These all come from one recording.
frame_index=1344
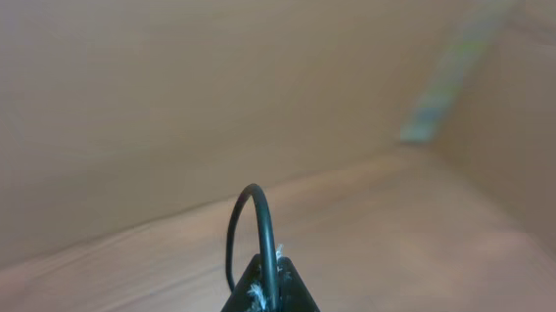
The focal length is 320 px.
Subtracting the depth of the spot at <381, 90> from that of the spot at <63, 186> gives -32.3 centimeters.
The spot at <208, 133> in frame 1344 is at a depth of 64.9 centimeters.
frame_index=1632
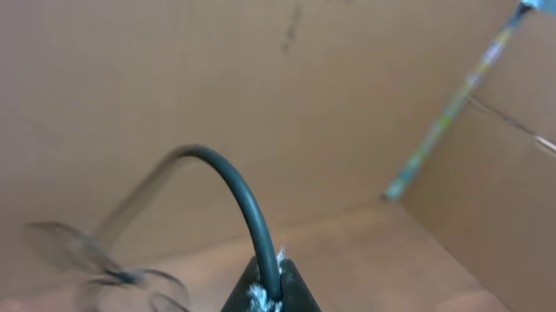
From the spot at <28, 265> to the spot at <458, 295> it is 104.5 centimeters.
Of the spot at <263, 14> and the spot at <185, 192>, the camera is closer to the spot at <263, 14>.
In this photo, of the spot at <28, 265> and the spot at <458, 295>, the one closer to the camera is the spot at <28, 265>.
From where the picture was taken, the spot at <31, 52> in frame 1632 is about 36.9 centimeters away.
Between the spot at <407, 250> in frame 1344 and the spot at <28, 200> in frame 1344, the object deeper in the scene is the spot at <407, 250> in frame 1344.
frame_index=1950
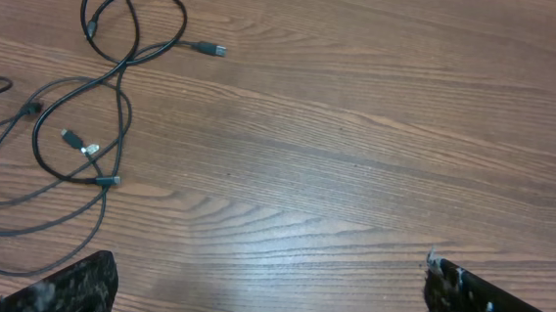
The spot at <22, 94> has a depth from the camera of 39.8 centimeters.
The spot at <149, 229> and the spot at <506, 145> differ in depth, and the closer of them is the spot at <149, 229>.
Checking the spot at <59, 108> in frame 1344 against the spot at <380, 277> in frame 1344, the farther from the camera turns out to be the spot at <380, 277> in frame 1344.
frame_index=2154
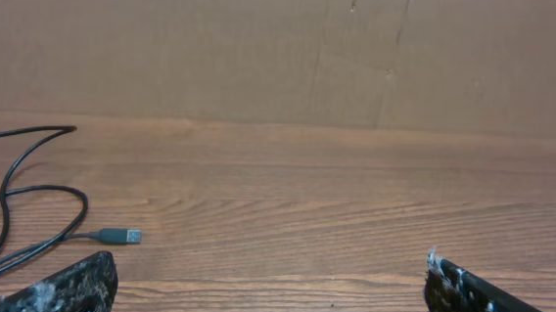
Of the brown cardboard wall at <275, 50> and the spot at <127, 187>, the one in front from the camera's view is the spot at <127, 187>.
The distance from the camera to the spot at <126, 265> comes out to 29.6 centimeters.
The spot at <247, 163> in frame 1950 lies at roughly 40.9 centimeters from the camera.
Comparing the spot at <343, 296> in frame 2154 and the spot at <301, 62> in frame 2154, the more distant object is the spot at <301, 62> in frame 2154.
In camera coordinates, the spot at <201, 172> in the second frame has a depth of 62.9 centimeters.
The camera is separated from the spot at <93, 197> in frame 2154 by 37.8 centimeters.
